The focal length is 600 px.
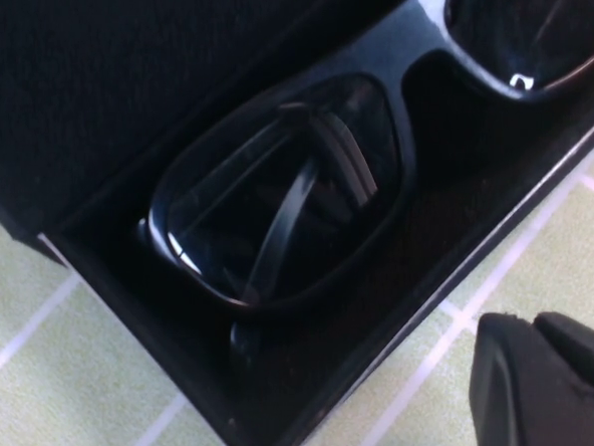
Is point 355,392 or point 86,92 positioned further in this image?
point 355,392

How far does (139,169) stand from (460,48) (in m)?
0.068

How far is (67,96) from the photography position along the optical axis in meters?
0.116

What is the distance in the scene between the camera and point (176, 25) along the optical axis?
0.119 meters

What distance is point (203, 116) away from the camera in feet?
0.403

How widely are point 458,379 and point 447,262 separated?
0.146 ft

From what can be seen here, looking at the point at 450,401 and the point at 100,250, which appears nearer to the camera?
the point at 100,250

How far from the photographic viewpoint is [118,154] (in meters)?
0.119

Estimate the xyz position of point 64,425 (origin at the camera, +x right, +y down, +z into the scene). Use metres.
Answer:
(-0.055, 0.048, 0.145)

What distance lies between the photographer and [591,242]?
15.0cm

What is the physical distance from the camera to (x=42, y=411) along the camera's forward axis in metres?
0.146

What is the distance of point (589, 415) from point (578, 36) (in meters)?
0.077

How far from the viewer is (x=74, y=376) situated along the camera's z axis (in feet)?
0.485

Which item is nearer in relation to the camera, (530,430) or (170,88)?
(530,430)

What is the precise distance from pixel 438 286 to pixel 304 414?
34mm

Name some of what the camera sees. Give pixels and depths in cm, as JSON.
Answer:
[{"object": "case", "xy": [95, 104], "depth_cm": 11.7}]

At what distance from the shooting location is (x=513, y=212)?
114mm

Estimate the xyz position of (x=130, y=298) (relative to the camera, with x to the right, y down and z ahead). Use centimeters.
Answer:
(-3.2, 1.5, 11.6)
